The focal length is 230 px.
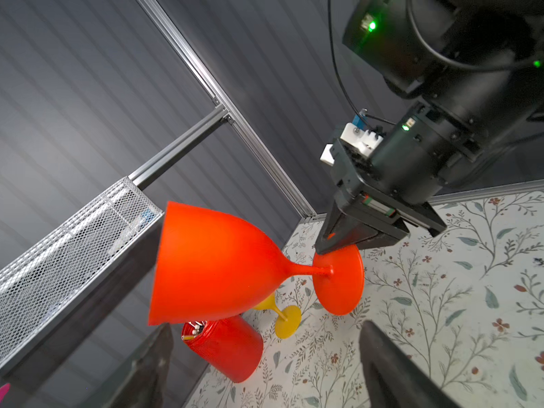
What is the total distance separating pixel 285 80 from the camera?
585 mm

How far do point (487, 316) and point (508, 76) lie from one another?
0.982 feet

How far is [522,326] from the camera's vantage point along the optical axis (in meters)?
0.276

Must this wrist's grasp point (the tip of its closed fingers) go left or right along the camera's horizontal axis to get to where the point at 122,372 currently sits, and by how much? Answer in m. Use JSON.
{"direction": "left", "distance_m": 0.041}

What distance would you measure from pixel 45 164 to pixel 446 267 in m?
0.810

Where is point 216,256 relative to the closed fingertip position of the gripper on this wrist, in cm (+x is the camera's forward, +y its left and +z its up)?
(6.5, 3.6, 1.7)

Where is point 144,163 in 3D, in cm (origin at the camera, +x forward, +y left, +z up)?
(60.3, 34.4, 10.3)

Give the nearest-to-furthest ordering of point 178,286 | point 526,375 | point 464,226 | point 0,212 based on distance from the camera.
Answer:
point 178,286, point 526,375, point 464,226, point 0,212

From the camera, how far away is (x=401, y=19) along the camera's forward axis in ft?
0.459

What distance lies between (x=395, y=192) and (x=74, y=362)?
2.232ft

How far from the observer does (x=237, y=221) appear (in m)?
0.188

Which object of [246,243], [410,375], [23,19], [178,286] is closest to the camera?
[410,375]

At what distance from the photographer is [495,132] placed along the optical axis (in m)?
0.149

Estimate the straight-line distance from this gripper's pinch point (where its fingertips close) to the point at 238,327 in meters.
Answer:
0.444

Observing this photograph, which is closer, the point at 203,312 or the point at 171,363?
the point at 203,312

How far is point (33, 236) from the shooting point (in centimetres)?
46.4

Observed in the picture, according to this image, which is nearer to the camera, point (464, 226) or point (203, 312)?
point (203, 312)

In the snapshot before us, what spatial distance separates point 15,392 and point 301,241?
700 millimetres

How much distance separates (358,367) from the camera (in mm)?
359

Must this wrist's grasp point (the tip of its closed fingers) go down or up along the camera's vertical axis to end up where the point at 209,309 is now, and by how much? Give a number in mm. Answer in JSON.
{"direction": "down", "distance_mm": 19}

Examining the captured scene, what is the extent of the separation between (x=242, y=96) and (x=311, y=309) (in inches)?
23.22

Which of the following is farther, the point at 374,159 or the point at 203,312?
the point at 374,159

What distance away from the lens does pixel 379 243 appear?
0.684ft

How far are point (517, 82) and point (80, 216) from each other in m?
0.618

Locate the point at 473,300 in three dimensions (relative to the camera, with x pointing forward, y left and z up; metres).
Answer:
(0.325, -0.278, -0.125)

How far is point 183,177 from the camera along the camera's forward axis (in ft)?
2.164

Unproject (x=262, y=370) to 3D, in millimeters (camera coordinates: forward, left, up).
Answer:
(475, 21, -323)
